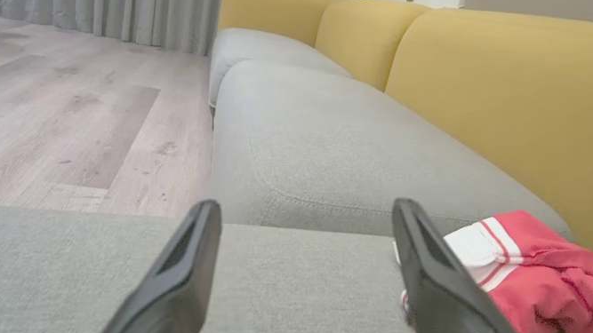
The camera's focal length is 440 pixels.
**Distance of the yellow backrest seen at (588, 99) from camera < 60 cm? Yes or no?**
No

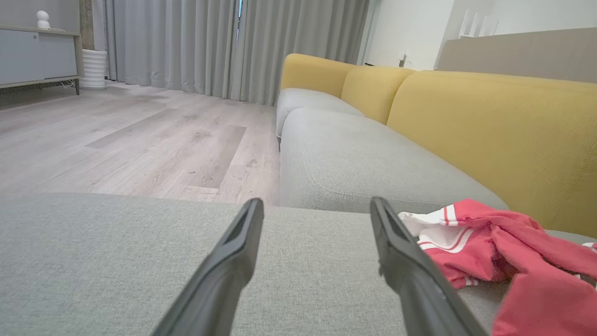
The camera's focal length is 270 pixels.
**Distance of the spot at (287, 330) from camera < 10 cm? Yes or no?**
No

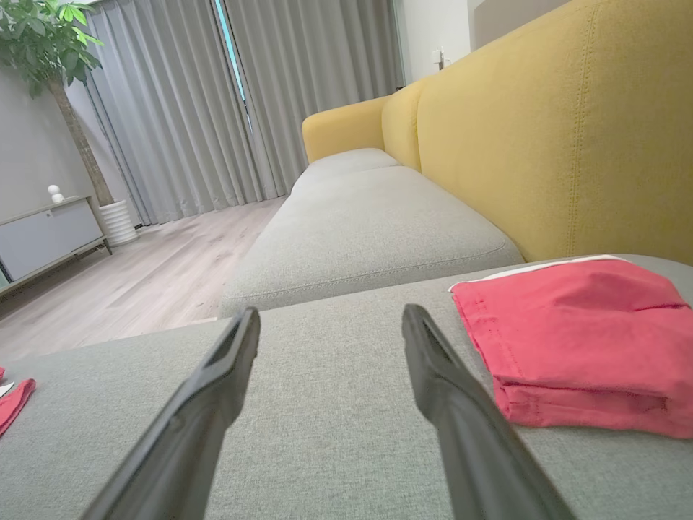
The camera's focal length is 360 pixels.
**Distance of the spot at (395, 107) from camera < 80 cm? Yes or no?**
No

